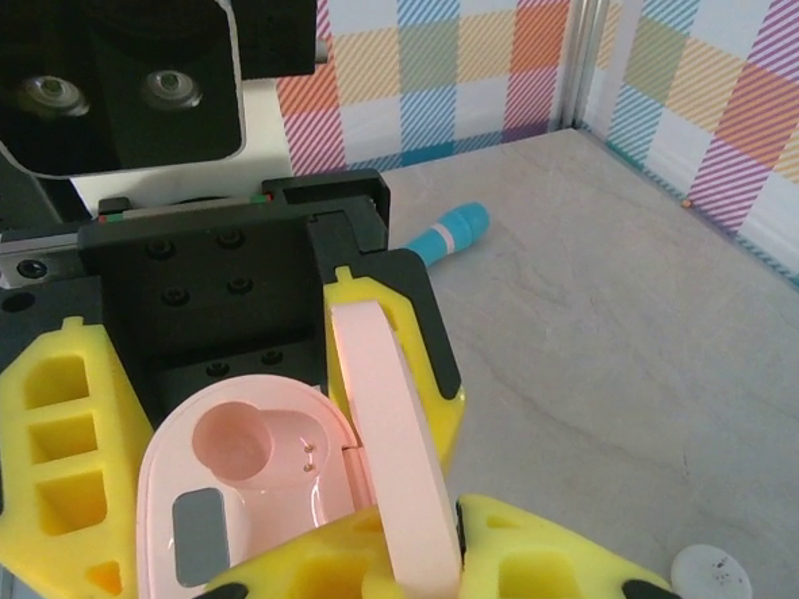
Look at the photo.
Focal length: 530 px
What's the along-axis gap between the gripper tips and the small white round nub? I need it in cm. 17.0 centimetres from the fingertips.
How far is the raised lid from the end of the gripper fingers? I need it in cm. Around 3.3 centimetres to the raised lid.
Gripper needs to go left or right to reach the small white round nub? Hmm, right.
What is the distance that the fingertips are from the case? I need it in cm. 3.2 centimetres from the fingertips.
